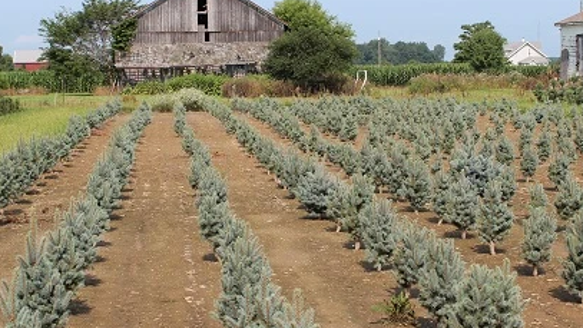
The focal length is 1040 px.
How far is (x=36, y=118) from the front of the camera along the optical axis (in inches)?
1835

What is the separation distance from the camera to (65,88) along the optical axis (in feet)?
246

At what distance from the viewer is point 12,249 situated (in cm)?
1736

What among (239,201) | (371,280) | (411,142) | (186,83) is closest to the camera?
(371,280)

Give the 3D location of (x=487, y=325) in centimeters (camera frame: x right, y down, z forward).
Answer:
(186, 154, 991)

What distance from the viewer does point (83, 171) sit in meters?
29.1

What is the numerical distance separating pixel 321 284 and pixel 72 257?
3.68m

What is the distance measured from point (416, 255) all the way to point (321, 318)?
4.64 feet

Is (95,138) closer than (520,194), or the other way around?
(520,194)

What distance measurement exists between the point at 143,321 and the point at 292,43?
169 feet

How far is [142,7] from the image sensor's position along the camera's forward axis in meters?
74.8

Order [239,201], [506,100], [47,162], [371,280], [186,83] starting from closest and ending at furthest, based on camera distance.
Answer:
[371,280] < [239,201] < [47,162] < [506,100] < [186,83]

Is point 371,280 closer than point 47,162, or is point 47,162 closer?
point 371,280

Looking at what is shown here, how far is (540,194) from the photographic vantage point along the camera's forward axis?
18753mm

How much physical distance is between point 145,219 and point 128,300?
6.94 meters

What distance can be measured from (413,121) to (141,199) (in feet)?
55.5

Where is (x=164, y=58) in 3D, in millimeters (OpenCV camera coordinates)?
(-9064, -7535, 73555)

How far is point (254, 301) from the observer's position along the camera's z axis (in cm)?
1030

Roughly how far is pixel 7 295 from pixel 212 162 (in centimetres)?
2062

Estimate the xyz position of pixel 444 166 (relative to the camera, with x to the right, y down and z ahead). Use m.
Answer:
(4.19, 0.08, 28.48)

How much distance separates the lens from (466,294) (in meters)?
10.1

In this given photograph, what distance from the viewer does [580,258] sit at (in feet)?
43.6
